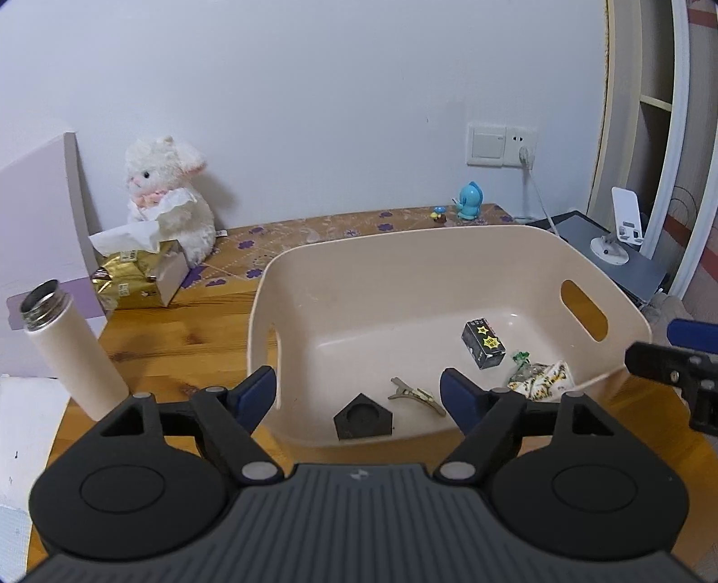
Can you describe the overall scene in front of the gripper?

A wooden table stands against a pale wall, with a large open container holding a few small items in the middle. A bottle, a tissue pack and a stuffed animal are on the left, and a small stand sits on a dark surface at the back right. Black gripper parts fill the bottom of the view.

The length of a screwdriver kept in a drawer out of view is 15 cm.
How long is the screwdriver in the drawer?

15 cm

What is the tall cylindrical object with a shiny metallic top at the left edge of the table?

An insulated bottle

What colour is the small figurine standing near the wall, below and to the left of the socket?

The figurine is mostly blue.

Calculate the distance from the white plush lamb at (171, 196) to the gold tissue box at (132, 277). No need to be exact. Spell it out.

Six inches

